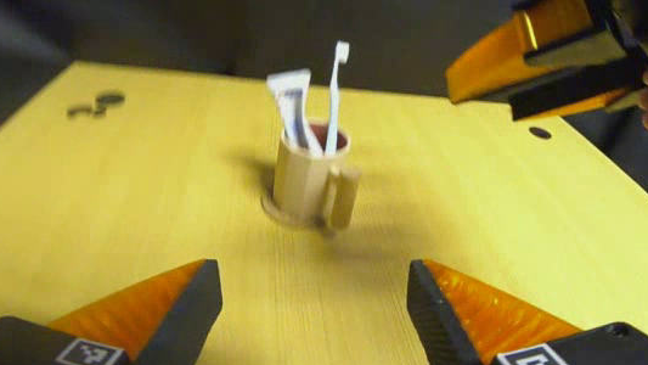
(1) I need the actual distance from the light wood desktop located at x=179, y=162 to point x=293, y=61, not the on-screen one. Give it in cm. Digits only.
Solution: 31.8
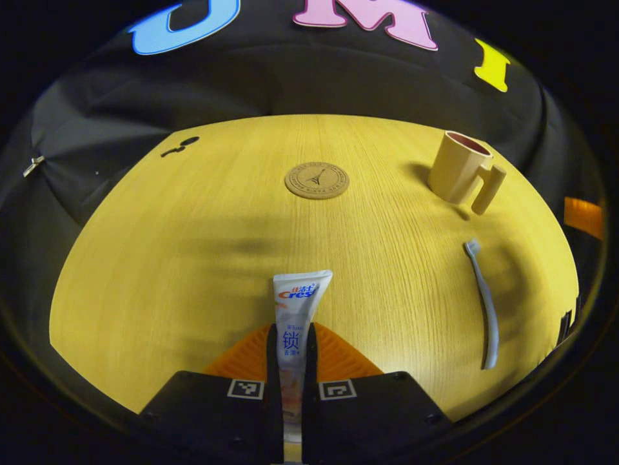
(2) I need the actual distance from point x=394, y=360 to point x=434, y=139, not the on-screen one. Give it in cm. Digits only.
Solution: 56.8
